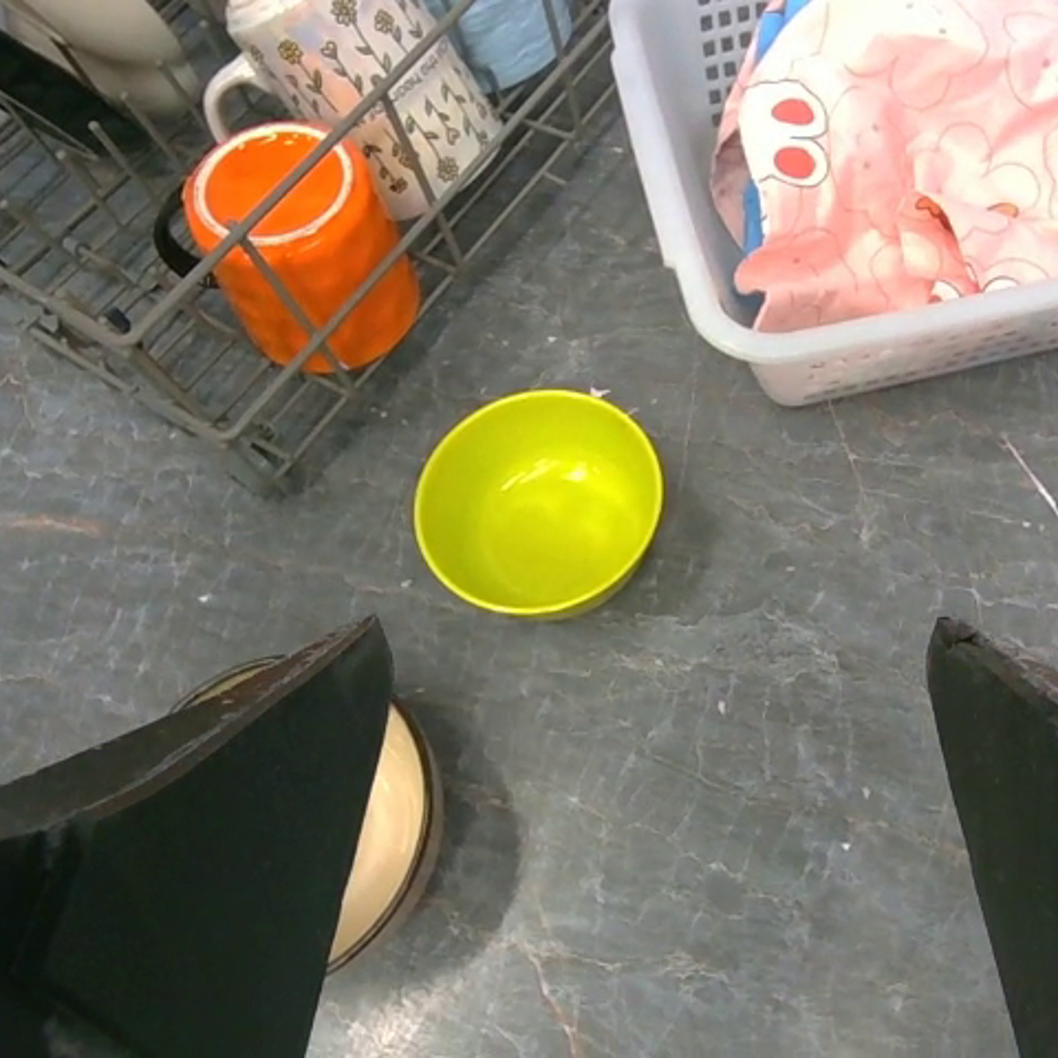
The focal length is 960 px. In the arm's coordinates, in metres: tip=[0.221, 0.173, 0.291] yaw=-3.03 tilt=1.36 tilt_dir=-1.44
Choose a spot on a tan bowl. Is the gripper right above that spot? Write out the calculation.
Tan bowl: pixel (395, 849)
Where the gripper would land: (737, 873)
Gap right in the image ≈ -0.133 m
Gap up in the image ≈ 0.005 m
Image right, in the arm's axes = (cos(yaw), sin(yaw)) = (cos(-3.03), sin(-3.03)) = (-0.994, -0.111)
Image up, in the arm's axes = (-sin(yaw), cos(yaw)) = (0.111, -0.994)
Move = gap right × image right + gap up × image up = -0.133 × (-0.994, -0.111) + 0.005 × (0.111, -0.994) = (0.133, 0.010) m
Goal = tip + move = (0.221, 0.173) + (0.133, 0.010) = (0.354, 0.183) m
Distance to move = √(0.133² + 0.010²) = 0.133 m
Lined up (within 0.02 m)? 0.133 ≥ 0.02, so no
